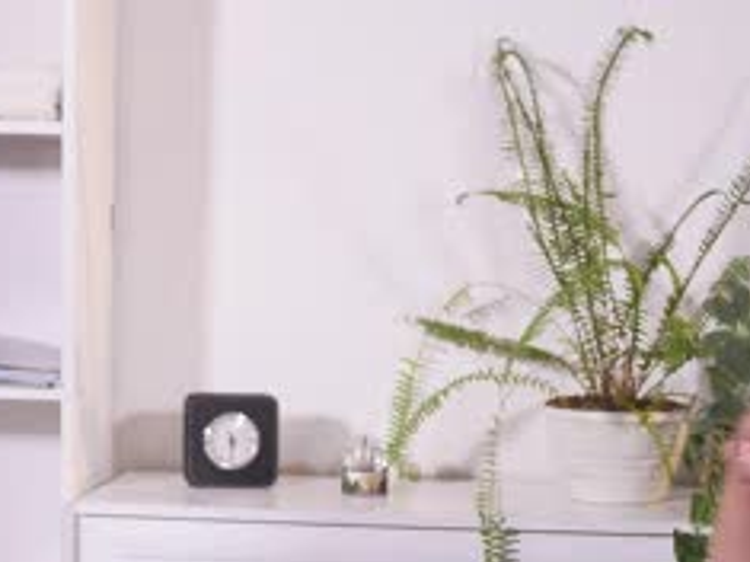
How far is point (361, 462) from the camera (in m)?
3.176
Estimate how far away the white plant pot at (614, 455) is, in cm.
311.1
